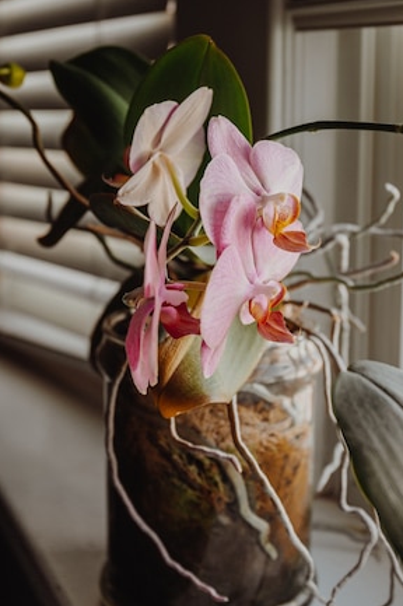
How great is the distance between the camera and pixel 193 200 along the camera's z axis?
1.95ft

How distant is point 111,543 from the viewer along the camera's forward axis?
77cm

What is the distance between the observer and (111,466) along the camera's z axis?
0.67m

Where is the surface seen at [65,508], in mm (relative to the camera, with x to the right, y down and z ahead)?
(-141, 213, 1009)

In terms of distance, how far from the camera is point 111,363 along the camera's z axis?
0.72 meters

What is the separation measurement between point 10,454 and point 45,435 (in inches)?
2.5

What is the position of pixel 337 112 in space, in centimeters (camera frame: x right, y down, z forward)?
(12, -17, 86)

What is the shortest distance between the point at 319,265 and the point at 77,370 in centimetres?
57

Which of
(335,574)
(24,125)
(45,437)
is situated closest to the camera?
(335,574)

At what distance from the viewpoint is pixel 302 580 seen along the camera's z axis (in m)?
0.74

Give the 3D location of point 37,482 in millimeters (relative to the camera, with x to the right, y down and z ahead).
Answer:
(-183, 200, 1086)

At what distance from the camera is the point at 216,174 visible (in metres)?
0.45

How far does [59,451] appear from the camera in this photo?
1.18 metres

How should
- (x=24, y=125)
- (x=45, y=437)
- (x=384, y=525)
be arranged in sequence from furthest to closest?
(x=24, y=125) > (x=45, y=437) > (x=384, y=525)

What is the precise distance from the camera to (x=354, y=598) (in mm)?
777

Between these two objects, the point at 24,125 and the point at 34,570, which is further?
the point at 24,125

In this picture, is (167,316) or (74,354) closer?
(167,316)

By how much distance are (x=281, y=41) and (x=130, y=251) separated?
0.42 m

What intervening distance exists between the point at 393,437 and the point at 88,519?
0.58 meters

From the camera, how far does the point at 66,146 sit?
743mm

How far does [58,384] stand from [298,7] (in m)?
0.79

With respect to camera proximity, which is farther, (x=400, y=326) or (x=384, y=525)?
(x=400, y=326)

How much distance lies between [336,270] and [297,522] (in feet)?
0.66
